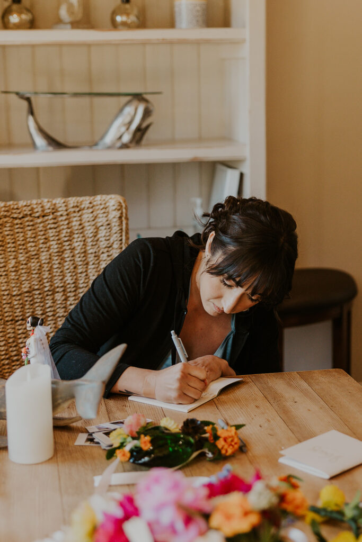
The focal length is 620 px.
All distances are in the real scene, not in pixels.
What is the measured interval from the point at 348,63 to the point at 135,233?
117 cm

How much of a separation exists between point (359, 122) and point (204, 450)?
209 centimetres

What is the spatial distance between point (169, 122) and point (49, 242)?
37.5 inches

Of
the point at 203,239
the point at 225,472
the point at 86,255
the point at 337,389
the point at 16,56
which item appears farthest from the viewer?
the point at 16,56

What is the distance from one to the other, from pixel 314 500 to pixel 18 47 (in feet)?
6.80

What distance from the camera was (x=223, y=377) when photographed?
1.41 metres

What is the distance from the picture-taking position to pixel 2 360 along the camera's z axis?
1.86m

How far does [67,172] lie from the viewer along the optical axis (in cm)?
253

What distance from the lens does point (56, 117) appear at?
2471mm

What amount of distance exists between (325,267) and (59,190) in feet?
4.11

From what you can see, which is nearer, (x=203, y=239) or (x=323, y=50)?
(x=203, y=239)

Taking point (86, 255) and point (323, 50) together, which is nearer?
point (86, 255)

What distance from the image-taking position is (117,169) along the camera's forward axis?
2.57 meters

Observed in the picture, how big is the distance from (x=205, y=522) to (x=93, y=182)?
2079 mm

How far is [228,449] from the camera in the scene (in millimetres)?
1021

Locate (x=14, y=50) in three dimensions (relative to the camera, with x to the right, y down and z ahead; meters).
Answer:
(-0.64, -0.86, 2.39)

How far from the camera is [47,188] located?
8.30ft

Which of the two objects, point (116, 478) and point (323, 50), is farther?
point (323, 50)

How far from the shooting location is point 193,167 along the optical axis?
104 inches

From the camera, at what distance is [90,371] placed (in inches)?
41.1

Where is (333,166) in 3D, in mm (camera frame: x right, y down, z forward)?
(680, -467, 2752)

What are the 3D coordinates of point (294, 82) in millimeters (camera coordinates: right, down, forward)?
(485, -802, 2629)

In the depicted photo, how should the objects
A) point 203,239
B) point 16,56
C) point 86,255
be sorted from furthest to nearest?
1. point 16,56
2. point 86,255
3. point 203,239
